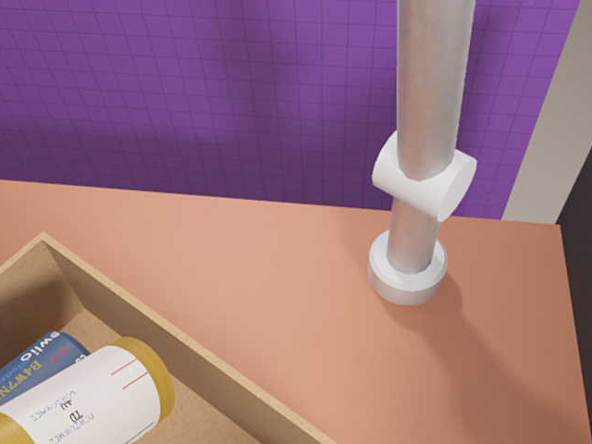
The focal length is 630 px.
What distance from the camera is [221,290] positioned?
2.070 ft

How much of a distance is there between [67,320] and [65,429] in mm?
246

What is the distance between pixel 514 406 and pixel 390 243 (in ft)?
0.583

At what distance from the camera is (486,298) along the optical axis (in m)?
0.614

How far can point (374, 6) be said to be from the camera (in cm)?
76.5

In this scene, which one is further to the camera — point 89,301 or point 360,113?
point 360,113

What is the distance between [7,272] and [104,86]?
48.5 cm

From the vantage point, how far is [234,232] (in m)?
0.675

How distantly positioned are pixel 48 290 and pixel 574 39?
7.114ft

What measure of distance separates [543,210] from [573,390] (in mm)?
1304

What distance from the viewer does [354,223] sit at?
0.676 metres

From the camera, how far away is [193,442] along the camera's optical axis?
1.759 ft

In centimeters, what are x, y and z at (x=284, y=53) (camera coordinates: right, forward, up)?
(-1.6, 83.8, 22.6)

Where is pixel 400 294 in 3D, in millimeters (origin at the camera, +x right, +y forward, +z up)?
(100, 595, -69)

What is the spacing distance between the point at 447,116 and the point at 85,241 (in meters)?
0.426

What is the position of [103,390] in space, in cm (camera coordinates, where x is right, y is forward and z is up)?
(-12.6, 40.8, -11.0)

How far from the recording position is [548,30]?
758 mm

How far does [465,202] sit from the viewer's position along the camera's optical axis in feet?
3.372

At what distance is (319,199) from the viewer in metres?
1.073
